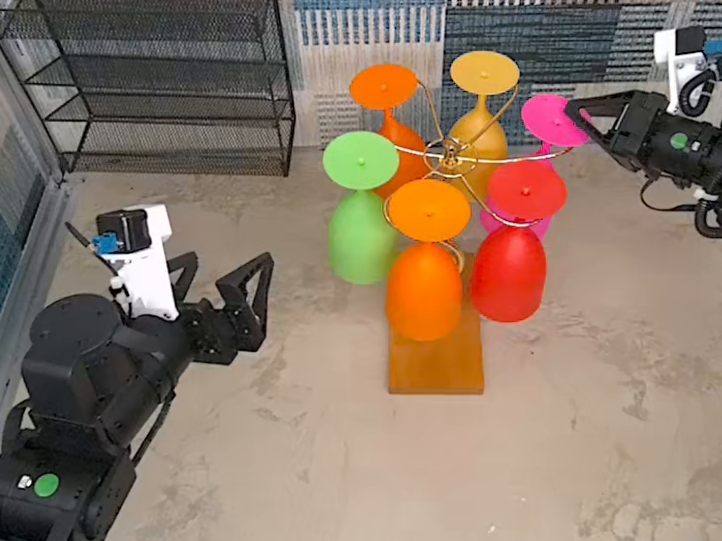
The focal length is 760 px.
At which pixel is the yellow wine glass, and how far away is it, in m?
(481, 146), 0.899 m
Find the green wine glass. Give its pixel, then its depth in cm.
(360, 163), 75.2 cm
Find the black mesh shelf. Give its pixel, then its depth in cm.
(135, 60), 112.6 cm
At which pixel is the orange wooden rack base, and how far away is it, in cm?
(454, 365), 97.0 cm
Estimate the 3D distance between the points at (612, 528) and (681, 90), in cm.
49.1
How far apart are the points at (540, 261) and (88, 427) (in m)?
0.478
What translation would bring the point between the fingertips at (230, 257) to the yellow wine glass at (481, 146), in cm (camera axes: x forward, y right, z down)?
19.9, 25.5, -12.3
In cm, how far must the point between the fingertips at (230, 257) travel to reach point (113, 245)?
14.1
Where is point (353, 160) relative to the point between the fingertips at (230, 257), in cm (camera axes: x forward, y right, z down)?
5.4, 11.1, -9.4
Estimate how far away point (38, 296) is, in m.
1.083
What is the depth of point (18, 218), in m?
1.166
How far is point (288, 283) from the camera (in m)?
1.083
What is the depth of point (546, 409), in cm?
95.1
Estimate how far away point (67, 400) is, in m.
0.492
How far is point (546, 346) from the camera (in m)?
1.011
